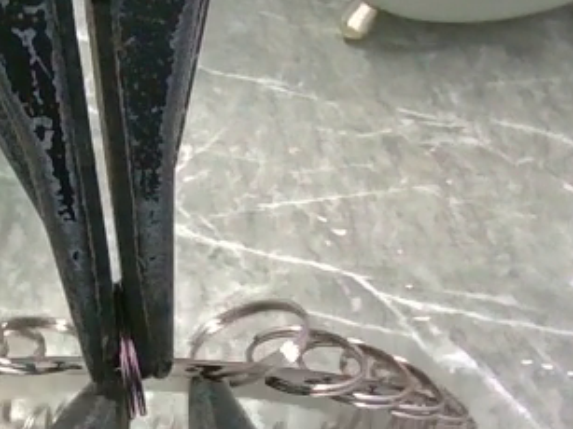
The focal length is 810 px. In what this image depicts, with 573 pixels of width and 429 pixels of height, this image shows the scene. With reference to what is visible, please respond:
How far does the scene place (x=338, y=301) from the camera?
41.2 centimetres

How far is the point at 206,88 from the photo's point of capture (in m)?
0.526

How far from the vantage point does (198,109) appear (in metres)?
0.513

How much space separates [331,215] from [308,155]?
4.9 centimetres

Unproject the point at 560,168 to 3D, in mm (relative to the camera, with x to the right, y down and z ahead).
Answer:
(151, -24, 475)

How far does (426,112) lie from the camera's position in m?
0.508

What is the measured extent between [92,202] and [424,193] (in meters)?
0.366

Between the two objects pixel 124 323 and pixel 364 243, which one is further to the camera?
pixel 364 243

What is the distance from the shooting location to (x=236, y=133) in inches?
19.61

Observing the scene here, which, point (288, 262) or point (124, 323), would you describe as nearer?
point (124, 323)

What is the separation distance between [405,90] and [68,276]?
43.0cm

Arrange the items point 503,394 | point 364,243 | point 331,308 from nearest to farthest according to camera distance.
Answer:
point 503,394 < point 331,308 < point 364,243

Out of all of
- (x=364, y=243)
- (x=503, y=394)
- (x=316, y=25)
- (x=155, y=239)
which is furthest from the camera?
(x=316, y=25)

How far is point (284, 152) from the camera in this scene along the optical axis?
486 mm

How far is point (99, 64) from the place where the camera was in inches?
4.13

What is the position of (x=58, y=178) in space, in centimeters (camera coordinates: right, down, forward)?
(-3.1, -0.5, 10.8)

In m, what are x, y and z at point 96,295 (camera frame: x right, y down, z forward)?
(-0.028, 0.012, 0.115)

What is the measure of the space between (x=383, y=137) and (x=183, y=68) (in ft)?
1.288

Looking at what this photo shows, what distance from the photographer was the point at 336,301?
0.412m

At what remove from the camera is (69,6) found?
102mm

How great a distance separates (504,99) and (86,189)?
43.9 centimetres

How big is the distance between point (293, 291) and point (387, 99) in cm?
15.8

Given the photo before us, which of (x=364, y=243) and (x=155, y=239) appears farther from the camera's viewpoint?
(x=364, y=243)
